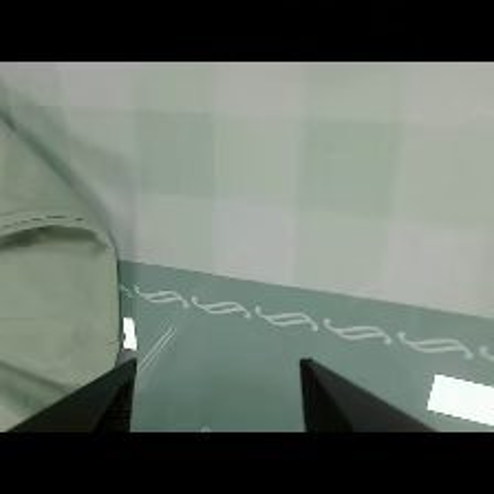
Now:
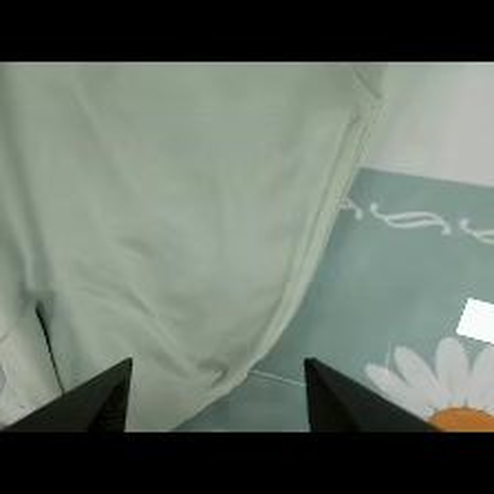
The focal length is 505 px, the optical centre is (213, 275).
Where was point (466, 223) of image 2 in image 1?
[403, 336]
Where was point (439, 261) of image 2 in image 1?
[385, 366]
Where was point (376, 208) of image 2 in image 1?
[328, 322]
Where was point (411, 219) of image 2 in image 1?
[358, 331]
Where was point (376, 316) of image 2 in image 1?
hidden
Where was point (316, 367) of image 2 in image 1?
on the gripper
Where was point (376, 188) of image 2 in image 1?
[327, 306]
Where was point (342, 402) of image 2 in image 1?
on the gripper
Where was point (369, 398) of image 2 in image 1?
on the gripper
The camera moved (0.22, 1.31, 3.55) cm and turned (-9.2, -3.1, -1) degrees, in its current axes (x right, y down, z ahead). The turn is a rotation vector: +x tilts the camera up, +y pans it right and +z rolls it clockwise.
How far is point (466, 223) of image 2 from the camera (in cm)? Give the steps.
Match in image 1: (403, 336)
Lens distortion: small
Corrected for the turn = (403, 336) rotated by (9.2, 3.1, 1) degrees = (433, 259)
Shift in y = 259 - 223 = 36 px
Pixels from centre = 259 - 275 = -16 px
Depth = (focal length * move down - pixels from centre * move ahead) / shift = (505 * 1.31 - (-16) * 3.55) / 36 = (661.55 - (-56.8)) / 36 = 718.35 / 36 = 20.0 cm
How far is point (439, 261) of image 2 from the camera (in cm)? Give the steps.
Match in image 1: (385, 366)
Lens distortion: small
Corrected for the turn = (385, 366) rotated by (9.2, 3.1, 1) degrees = (412, 288)
Shift in x = 412 - 439 = -27 px
Pixels from centre = 412 - 213 = 199 px
Depth = (focal length * move right - pixels from centre * move ahead) / shift = (505 * 0.22 - 199 * 3.55) / (-27) = (111.1 - 706.45) / (-27) = -595.35 / (-27) = 22.1 cm
